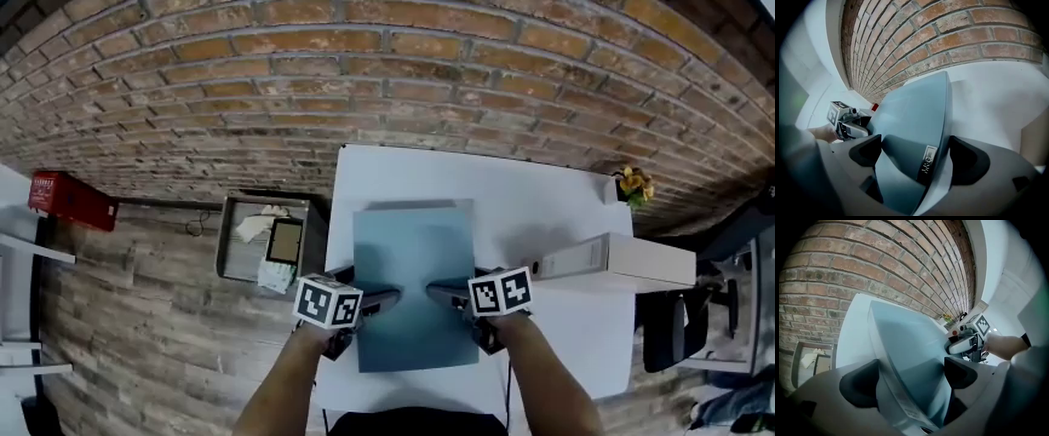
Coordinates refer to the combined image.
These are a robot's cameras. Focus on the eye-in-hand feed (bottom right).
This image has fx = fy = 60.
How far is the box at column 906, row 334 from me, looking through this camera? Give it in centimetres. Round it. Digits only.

9

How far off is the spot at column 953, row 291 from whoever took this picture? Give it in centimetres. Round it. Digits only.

46

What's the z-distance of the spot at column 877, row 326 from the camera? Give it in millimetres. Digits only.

73

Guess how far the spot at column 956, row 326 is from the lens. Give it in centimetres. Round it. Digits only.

31

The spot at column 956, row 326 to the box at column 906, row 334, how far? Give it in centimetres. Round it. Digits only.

33

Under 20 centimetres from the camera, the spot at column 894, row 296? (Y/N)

N

